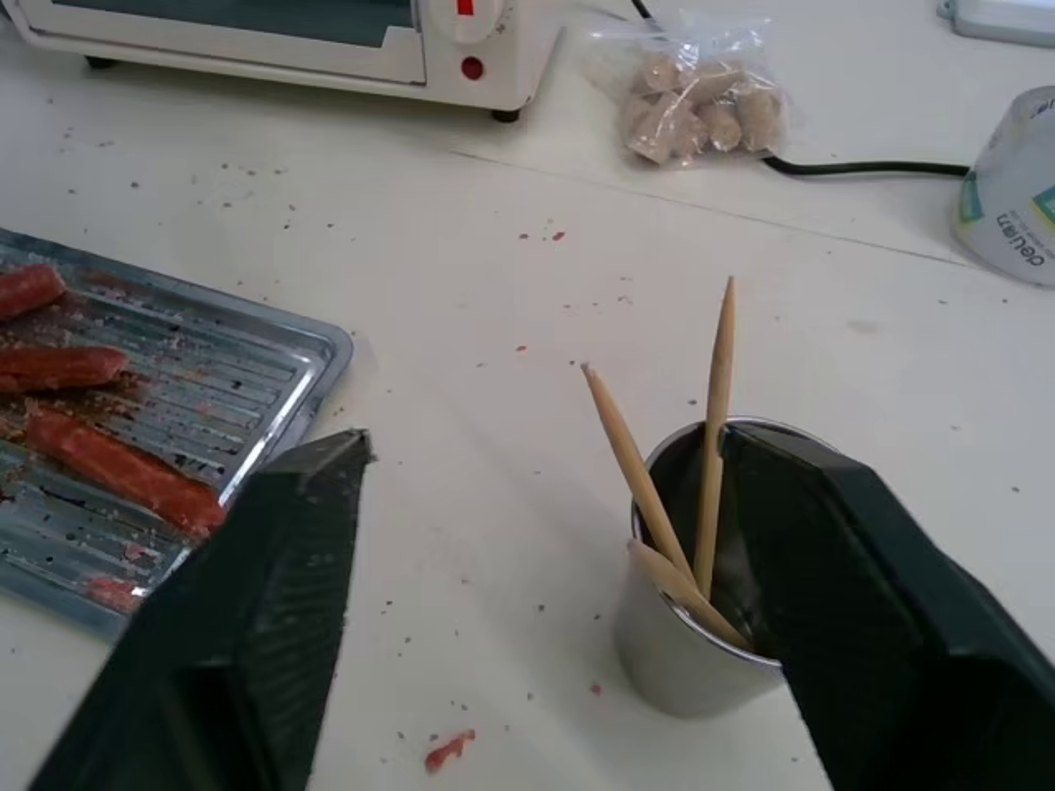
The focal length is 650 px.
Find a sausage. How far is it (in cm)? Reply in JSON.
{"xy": [122, 468], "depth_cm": 24.0}
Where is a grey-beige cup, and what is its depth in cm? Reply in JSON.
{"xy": [698, 658], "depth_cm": 15.4}
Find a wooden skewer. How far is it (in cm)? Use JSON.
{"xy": [628, 457], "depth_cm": 15.1}
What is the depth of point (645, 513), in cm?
14.9
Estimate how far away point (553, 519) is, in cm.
26.4
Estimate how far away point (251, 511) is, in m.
0.072
